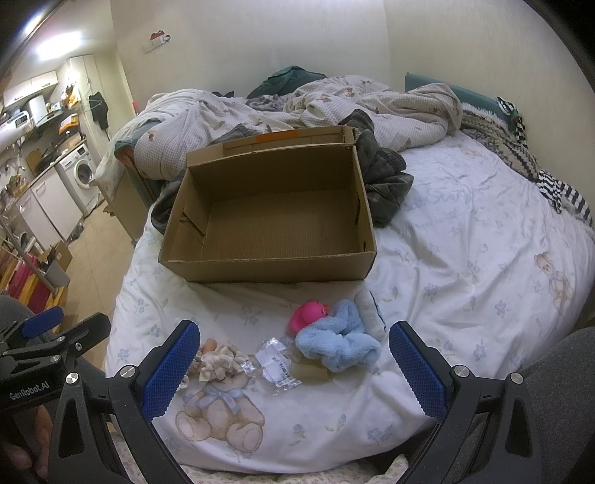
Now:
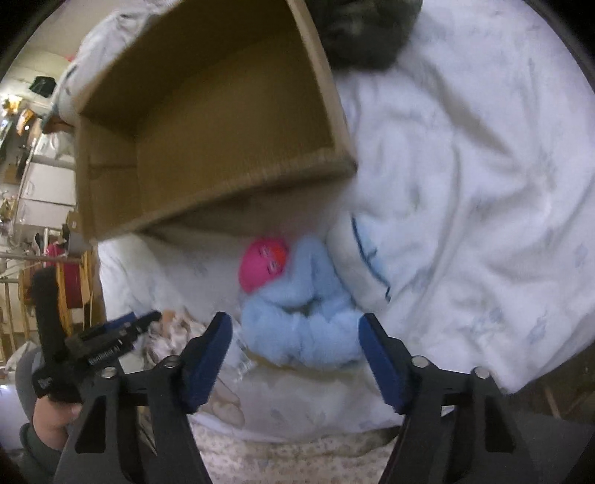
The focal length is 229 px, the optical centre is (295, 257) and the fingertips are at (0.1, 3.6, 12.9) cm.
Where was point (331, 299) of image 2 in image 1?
[355, 329]
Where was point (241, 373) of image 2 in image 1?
[278, 388]
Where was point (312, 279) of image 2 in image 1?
[347, 317]
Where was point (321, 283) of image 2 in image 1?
[351, 320]
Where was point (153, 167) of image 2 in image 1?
[221, 242]
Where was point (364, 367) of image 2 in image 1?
[377, 377]
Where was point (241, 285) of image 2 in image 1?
[295, 325]
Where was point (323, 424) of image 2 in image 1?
[342, 429]
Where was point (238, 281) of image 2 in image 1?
[286, 328]
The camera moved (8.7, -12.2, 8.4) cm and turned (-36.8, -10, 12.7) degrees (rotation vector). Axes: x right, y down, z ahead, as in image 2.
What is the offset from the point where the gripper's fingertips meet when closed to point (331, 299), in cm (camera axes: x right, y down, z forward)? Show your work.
Same point in image 1: (355, 329)
Lens distortion: small
With the camera's turn undone = (355, 329) rotated by (36.8, 10, -12.7) degrees = (402, 155)
Shift in y = 155 − 299 = -144 px
Pixels from centre = 155 − 257 = -102 px
Depth = (focal length × move down − pixels from centre × move ahead) ÷ shift = (229 × (-12.2) − (-102) × 8.4) ÷ (-144) = (-2793.8 − (-856.8)) ÷ (-144) = -1937 ÷ (-144) = 13.5 cm
Right of the camera = (x − centre x) × depth ÷ focal length = (331 − 295) × 13.5 ÷ 229 = 2.1 cm
Down from the camera = (y − centre y) × depth ÷ focal length = (299 − 257) × 13.5 ÷ 229 = 2.5 cm
Offset = (right, down, depth) − fingertips = (2.1, 2.5, 13.5) − (0.1, 3.6, 12.9) = (2.0, -1.1, 0.6) cm
Between the fingers? maybe
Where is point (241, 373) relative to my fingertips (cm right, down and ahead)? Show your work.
Same point in image 1: (278, 388)
Lens distortion: large, but it mostly cancels out here
With the camera's turn undone = (278, 388) rotated by (36.8, 10, -12.7) degrees = (329, 226)
Shift in y = 226 − 373 = -147 px
Pixels from centre = 226 − 257 = -31 px
Depth = (focal length × move down − pixels from centre × move ahead) ÷ shift = (229 × (-12.2) − (-31) × 8.4) ÷ (-147) = (-2793.8 − (-260.4)) ÷ (-147) = -2533.4 ÷ (-147) = 17.2 cm
Right of the camera ≈ -4.6 cm
Down from the camera ≈ 9.7 cm
Offset = (right, down, depth) − fingertips = (-4.6, 9.7, 17.2) − (0.1, 3.6, 12.9) = (-4.7, 6.1, 4.3) cm
Between the fingers? no
